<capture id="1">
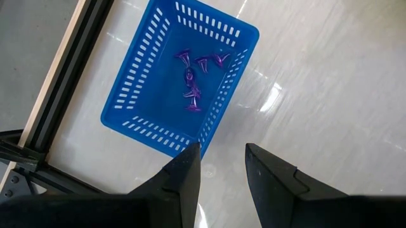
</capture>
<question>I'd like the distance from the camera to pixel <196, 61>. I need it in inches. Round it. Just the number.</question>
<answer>10</answer>
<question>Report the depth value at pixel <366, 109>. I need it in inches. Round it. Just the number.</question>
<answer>10</answer>
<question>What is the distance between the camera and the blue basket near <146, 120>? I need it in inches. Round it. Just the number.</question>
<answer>10</answer>
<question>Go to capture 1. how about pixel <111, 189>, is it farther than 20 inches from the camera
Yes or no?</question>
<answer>no</answer>
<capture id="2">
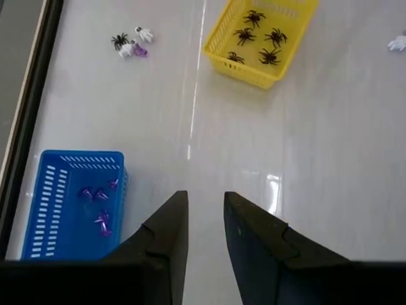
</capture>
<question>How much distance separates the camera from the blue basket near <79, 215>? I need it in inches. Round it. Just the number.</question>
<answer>14</answer>
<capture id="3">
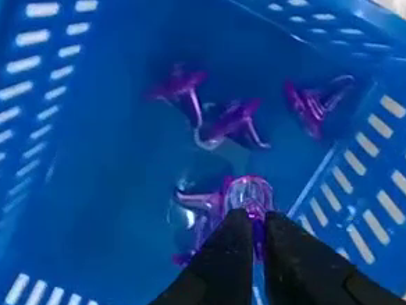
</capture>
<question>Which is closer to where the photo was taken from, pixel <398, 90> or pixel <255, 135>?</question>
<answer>pixel <398, 90></answer>
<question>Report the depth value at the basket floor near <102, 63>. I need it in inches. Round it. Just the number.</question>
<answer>6</answer>
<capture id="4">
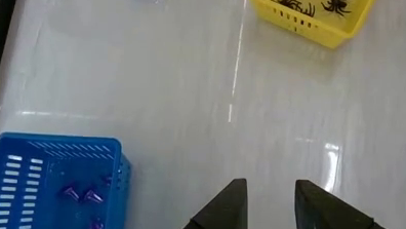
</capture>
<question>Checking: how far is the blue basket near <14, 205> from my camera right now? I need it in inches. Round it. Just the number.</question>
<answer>12</answer>
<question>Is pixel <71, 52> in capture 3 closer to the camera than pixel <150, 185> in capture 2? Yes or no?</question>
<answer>yes</answer>
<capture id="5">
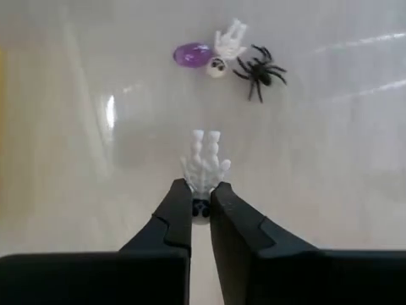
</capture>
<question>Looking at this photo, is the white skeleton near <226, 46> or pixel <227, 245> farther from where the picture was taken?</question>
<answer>white skeleton near <226, 46></answer>
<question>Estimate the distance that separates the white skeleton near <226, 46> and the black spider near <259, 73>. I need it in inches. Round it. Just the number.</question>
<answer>1</answer>
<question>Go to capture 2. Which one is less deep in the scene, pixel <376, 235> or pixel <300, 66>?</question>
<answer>pixel <376, 235></answer>
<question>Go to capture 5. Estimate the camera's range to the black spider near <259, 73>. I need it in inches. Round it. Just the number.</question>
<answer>7</answer>
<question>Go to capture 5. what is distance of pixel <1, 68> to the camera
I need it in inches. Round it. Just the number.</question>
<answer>6</answer>
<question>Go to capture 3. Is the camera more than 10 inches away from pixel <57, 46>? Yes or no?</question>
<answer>no</answer>
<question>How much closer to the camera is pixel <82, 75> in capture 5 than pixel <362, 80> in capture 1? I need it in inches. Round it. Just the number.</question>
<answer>3</answer>
